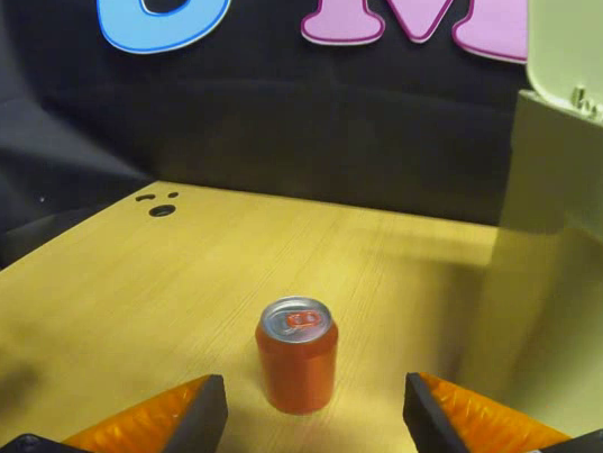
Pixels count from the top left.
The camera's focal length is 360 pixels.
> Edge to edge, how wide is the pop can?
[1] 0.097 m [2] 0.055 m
2
